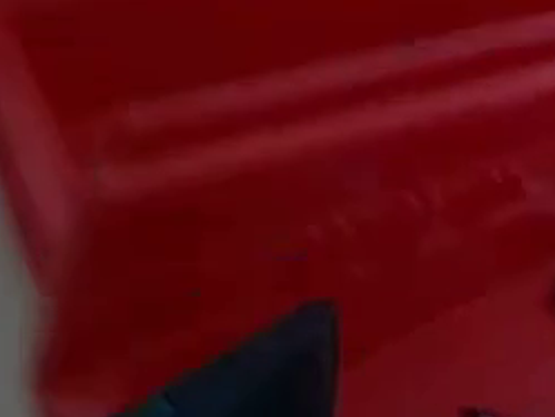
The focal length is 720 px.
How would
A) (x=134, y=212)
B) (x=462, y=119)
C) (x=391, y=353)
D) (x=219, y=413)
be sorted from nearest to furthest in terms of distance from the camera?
(x=219, y=413) < (x=134, y=212) < (x=462, y=119) < (x=391, y=353)

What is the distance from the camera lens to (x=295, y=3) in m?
0.242

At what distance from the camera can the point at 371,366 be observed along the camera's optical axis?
20.9 cm

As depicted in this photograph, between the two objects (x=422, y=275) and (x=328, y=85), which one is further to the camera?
(x=422, y=275)

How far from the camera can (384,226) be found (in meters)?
0.161

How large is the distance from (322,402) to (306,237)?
0.056 m

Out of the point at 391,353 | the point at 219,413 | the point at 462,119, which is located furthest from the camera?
the point at 391,353

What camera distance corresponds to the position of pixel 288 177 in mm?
132

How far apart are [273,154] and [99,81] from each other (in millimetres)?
122

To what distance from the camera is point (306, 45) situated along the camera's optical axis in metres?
0.256

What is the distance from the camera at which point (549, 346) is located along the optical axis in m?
0.218

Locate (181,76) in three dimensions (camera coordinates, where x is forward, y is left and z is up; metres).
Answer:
(0.245, 0.029, 0.042)

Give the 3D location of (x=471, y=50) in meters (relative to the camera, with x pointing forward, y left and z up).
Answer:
(0.154, -0.042, 0.035)

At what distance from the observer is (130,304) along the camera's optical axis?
138 millimetres

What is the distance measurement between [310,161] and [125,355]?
0.053 m

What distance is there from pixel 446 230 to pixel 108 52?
0.115m

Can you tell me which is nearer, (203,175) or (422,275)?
(203,175)

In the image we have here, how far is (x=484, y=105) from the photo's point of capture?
0.146 meters

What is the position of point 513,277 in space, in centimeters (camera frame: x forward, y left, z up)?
(22.8, -7.7, -2.3)

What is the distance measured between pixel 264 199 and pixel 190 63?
12.1 centimetres

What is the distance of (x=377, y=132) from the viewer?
0.135m

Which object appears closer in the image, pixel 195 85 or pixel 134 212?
pixel 134 212

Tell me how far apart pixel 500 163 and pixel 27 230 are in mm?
107
